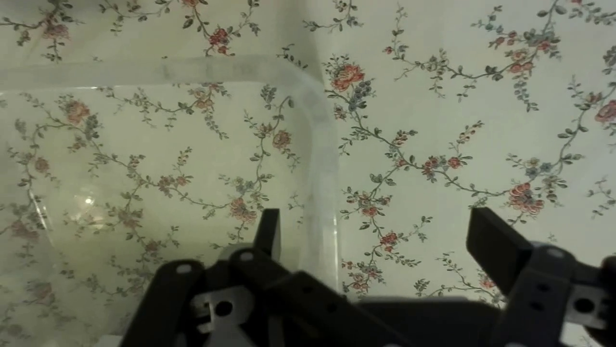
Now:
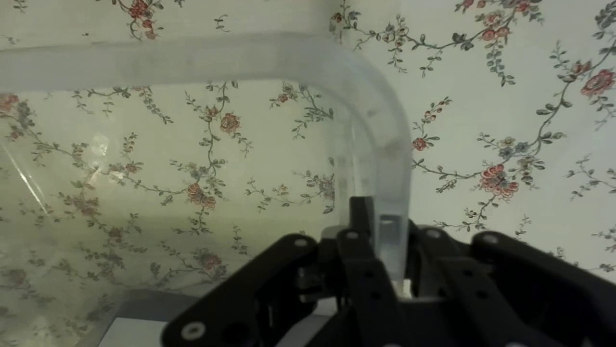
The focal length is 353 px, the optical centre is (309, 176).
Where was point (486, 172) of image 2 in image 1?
[514, 190]
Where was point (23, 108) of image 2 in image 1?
[92, 121]
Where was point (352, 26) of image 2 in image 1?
[400, 57]
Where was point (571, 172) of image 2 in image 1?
[591, 192]
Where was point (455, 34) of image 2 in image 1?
[487, 67]
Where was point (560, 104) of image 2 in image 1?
[578, 129]
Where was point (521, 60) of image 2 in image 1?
[543, 90]
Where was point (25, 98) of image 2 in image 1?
[96, 111]
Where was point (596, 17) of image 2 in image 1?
[603, 56]
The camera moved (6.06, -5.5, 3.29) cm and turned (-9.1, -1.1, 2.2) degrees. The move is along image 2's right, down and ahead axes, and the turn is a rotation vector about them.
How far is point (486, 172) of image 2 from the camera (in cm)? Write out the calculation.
In image 1: (514, 190)
Lens distortion: small
Without the rotation = (514, 190) rotated by (9.1, 1.1, -2.2) degrees = (524, 125)
Shift in y = 125 - 172 = -47 px
Pixels from centre = 125 - 176 = -51 px
Depth = (focal length * move down - pixels from centre * move ahead) / shift = (353 * (-5.5) - (-51) * 3.29) / (-47) = (-1941.5 - (-167.79)) / (-47) = -1773.71 / (-47) = 37.7 cm
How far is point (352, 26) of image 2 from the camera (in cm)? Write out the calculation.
In image 1: (400, 57)
Lens distortion: small
Without the rotation = (400, 57) rotated by (9.1, 1.1, -2.2) degrees = (408, -14)
Shift in x = 408 - 352 = 56 px
Pixels from centre = 408 - 309 = 99 px
Depth = (focal length * move right - pixels from centre * move ahead) / shift = (353 * 6.06 - 99 * 3.29) / 56 = (2139.18 - 325.71) / 56 = 1813.47 / 56 = 32.4 cm
